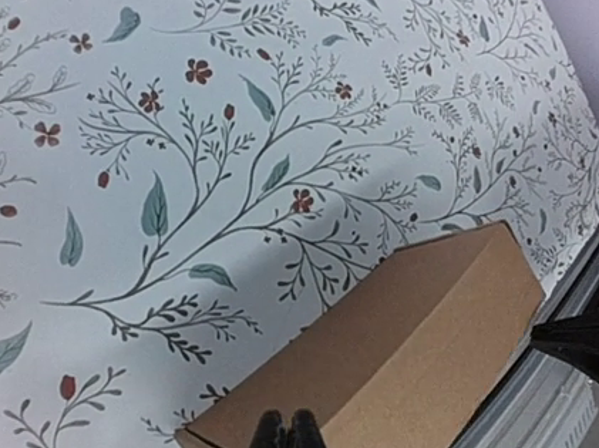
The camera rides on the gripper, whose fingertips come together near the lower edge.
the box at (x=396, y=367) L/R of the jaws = right
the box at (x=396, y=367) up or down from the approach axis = down
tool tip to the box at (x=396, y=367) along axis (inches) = 3
